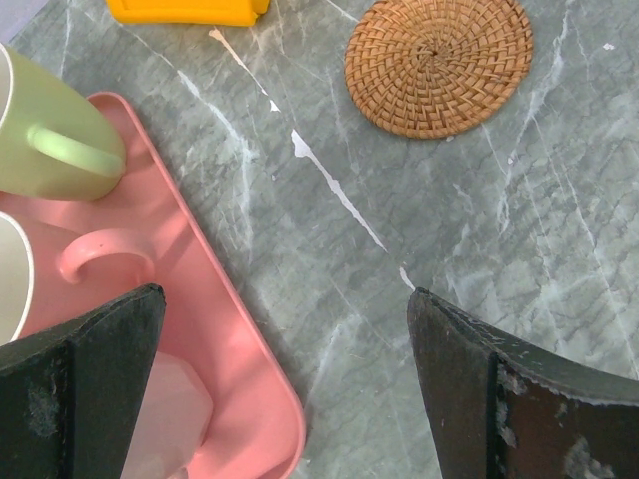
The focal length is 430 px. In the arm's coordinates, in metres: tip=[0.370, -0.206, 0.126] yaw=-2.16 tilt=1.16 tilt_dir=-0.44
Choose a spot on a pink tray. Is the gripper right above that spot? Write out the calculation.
Pink tray: pixel (250, 449)
Spot straight below the gripper: (350, 316)
Gap right in the picture ≈ -0.061 m
Gap up in the picture ≈ -0.076 m
Picture right, in the arm's axes = (cos(yaw), sin(yaw)) = (cos(-2.16), sin(-2.16)) = (-0.556, -0.831)
Picture up, in the arm's axes = (-sin(yaw), cos(yaw)) = (0.831, -0.556)
Move = gap right · picture right + gap up · picture up = -0.061 · (-0.556, -0.831) + (-0.076) · (0.831, -0.556) = (-0.029, 0.093) m
Target = tip + move = (0.370, -0.206) + (-0.029, 0.093) = (0.341, -0.113) m
Length of the move = √((-0.029)² + 0.093²) = 0.097 m
Lined up (within 0.02 m)? 0.097 ≥ 0.02, so no
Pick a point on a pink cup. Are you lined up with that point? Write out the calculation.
Pink cup: pixel (14, 276)
Spot straight below the gripper: (350, 316)
Gap right in the picture ≈ -0.189 m
Gap up in the picture ≈ 0.022 m
Picture right, in the arm's axes = (cos(yaw), sin(yaw)) = (cos(-2.16), sin(-2.16)) = (-0.556, -0.831)
Picture up, in the arm's axes = (-sin(yaw), cos(yaw)) = (0.831, -0.556)
Move = gap right · picture right + gap up · picture up = -0.189 · (-0.556, -0.831) + 0.022 · (0.831, -0.556) = (0.123, 0.145) m
Target = tip + move = (0.370, -0.206) + (0.123, 0.145) = (0.493, -0.061) m
Length of the move = √(0.123² + 0.145²) = 0.190 m
Lined up (within 0.02 m)? 0.190 ≥ 0.02, so no
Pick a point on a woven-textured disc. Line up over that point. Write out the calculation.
Woven-textured disc: pixel (438, 53)
Spot straight below the gripper: (350, 316)
Gap right in the picture ≈ 0.060 m
Gap up in the picture ≈ 0.152 m
Picture right, in the arm's axes = (cos(yaw), sin(yaw)) = (cos(-2.16), sin(-2.16)) = (-0.556, -0.831)
Picture up, in the arm's axes = (-sin(yaw), cos(yaw)) = (0.831, -0.556)
Move = gap right · picture right + gap up · picture up = 0.060 · (-0.556, -0.831) + 0.152 · (0.831, -0.556) = (0.093, -0.134) m
Target = tip + move = (0.370, -0.206) + (0.093, -0.134) = (0.463, -0.340) m
Length of the move = √(0.093² + (-0.134)²) = 0.163 m
Already lined up (within 0.02 m)? 0.163 ≥ 0.02, so no
